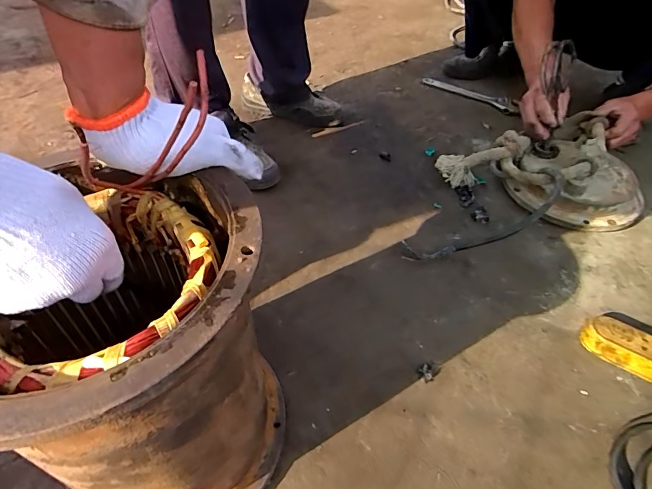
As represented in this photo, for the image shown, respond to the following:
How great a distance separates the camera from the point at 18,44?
1.384 metres

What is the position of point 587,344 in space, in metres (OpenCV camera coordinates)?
(0.381, 0.146, 0.622)

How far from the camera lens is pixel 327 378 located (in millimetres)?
568

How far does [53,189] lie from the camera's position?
26.6 cm

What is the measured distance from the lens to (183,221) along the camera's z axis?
0.338 metres

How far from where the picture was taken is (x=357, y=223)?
82.7 cm

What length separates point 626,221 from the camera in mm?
804

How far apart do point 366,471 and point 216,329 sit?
35.0 centimetres

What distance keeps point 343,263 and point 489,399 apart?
304 mm

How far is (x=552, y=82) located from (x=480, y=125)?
28.4 cm

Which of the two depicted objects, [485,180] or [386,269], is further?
[485,180]

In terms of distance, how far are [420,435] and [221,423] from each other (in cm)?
28.9

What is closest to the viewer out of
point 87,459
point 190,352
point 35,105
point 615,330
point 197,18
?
point 190,352

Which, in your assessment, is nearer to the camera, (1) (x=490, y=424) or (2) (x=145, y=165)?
(2) (x=145, y=165)

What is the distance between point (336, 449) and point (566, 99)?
79.0 centimetres

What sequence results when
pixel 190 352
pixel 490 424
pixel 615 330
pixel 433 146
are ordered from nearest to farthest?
pixel 190 352
pixel 490 424
pixel 615 330
pixel 433 146

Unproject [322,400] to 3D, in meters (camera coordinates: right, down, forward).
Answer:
(-0.005, 0.206, 0.546)

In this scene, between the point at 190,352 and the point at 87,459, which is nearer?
the point at 190,352

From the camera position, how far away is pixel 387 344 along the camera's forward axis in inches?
24.25

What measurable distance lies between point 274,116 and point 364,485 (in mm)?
886

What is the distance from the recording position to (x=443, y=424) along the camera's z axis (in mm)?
533

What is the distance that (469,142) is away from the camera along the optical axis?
1.056m

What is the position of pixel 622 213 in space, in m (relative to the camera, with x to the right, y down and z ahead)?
(0.551, -0.058, 0.799)
